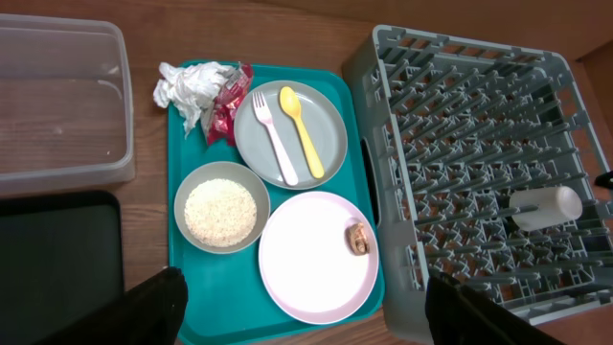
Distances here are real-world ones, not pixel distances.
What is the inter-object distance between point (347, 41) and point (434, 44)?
16.4cm

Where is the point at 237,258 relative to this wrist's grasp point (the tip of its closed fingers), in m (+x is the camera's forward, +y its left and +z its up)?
(0.335, 0.096, -0.084)

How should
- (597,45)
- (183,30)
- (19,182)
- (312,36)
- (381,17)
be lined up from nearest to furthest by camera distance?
(19,182) → (183,30) → (312,36) → (381,17) → (597,45)

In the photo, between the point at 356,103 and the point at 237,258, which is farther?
the point at 356,103

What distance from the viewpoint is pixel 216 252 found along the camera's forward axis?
1.248 feet

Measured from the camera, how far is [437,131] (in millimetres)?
613

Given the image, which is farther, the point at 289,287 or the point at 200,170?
the point at 289,287

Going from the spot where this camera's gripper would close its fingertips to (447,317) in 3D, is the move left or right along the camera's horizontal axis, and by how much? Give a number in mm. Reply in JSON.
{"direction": "right", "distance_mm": 38}

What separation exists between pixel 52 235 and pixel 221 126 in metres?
0.24

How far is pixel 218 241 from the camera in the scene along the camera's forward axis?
0.41m

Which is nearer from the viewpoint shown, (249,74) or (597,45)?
(249,74)

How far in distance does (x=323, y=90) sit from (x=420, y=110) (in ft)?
0.67

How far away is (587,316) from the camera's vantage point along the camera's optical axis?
24.06 inches

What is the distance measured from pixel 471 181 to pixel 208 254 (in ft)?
1.54

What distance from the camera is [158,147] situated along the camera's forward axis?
442 millimetres

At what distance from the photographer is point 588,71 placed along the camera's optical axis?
2.840 ft

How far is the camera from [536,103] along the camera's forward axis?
26.70 inches

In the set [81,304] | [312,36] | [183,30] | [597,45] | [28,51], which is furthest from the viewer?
[597,45]

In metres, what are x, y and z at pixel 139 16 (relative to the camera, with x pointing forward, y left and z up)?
(0.492, 0.268, 0.249)

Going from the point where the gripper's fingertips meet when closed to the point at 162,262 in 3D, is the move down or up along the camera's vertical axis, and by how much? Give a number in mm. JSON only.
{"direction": "down", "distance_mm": 82}

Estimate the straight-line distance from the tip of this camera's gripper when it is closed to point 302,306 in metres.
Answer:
0.37

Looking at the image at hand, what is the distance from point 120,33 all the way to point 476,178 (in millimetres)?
611

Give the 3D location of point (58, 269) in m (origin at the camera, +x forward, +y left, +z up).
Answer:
(0.363, 0.293, -0.114)

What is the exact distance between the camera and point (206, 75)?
43.1 cm

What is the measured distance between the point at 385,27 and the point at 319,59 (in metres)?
0.13

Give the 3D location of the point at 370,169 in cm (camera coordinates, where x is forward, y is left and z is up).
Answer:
(51.6, -10.4, 0.7)

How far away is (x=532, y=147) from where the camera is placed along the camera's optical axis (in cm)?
65.5
